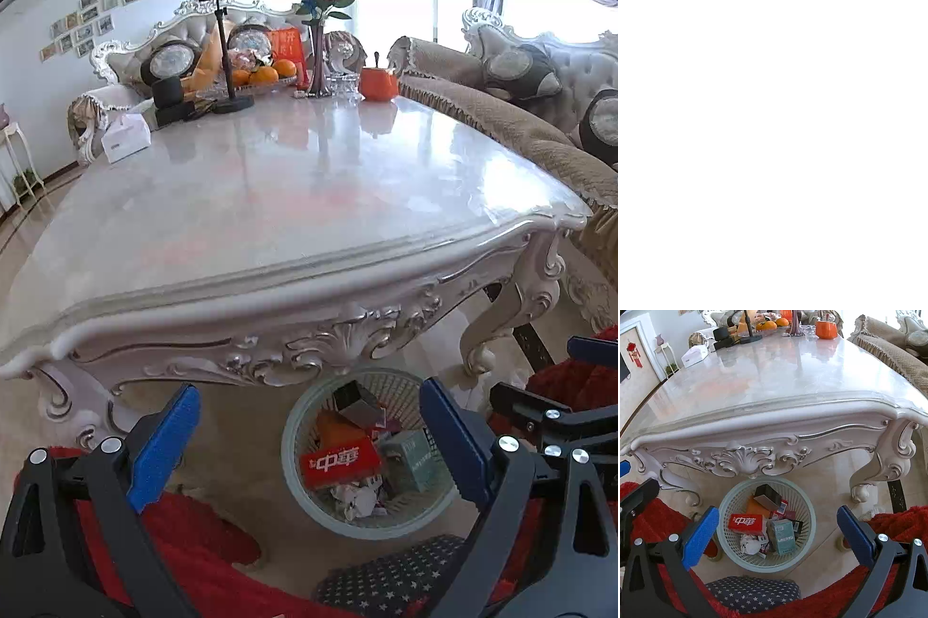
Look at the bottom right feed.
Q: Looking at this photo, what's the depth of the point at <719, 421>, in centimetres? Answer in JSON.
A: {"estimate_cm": 17}
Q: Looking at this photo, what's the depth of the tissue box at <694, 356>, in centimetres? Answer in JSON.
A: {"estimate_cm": 40}
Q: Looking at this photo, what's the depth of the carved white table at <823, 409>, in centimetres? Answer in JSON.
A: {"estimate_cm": 15}
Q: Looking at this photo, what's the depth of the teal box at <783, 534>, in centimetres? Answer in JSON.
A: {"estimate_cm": 32}
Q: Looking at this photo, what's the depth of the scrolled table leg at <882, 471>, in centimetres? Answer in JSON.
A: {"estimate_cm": 29}
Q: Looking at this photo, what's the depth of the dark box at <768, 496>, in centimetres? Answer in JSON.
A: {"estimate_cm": 38}
